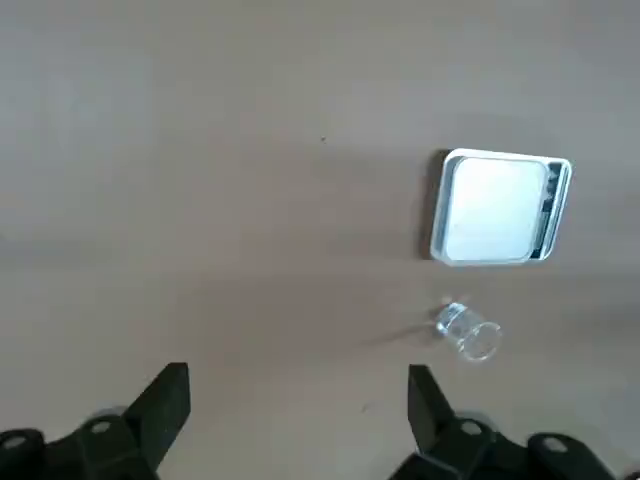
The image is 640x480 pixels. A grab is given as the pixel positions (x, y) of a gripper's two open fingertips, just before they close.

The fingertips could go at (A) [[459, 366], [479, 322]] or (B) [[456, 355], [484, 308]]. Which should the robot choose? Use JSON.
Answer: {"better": "B", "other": "finger_hits_object"}

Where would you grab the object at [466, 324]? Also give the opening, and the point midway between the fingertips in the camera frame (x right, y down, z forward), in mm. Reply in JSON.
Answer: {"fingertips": [[456, 354], [485, 309]], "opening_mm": 80, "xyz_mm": [223, 129, 578]}

